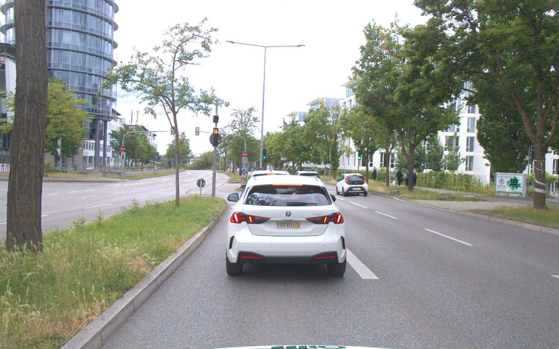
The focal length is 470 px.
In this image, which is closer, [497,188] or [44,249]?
[44,249]

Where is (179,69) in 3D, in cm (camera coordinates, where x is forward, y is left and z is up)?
(1584, 353, 328)

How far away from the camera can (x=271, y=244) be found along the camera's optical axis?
6.42 meters

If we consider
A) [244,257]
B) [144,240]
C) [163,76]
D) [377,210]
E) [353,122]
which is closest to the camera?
[244,257]

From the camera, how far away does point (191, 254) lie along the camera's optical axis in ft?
28.4

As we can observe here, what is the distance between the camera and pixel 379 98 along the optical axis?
31.9 metres

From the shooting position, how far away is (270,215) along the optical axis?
644 cm

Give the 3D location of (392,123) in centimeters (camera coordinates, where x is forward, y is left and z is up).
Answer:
(3460, -799, 337)

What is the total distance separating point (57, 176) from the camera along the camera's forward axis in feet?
174

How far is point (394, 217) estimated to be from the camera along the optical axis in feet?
53.8

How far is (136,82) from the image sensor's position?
51.3 ft

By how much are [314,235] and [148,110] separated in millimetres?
11954

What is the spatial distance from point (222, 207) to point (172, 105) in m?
4.35

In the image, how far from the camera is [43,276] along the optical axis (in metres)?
5.19

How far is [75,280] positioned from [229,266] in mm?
2985

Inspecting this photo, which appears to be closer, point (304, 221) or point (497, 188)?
point (304, 221)

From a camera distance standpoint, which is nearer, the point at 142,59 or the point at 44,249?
the point at 44,249

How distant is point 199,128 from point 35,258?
5361cm

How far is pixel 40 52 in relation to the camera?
6.22m

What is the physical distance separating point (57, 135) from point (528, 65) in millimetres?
50579

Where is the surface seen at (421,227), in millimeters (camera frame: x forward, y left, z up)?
(13551, -3965, -1541)

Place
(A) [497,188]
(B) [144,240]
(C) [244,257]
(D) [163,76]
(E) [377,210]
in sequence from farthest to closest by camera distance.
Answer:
1. (A) [497,188]
2. (E) [377,210]
3. (D) [163,76]
4. (B) [144,240]
5. (C) [244,257]

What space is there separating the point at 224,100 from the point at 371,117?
77.4 ft
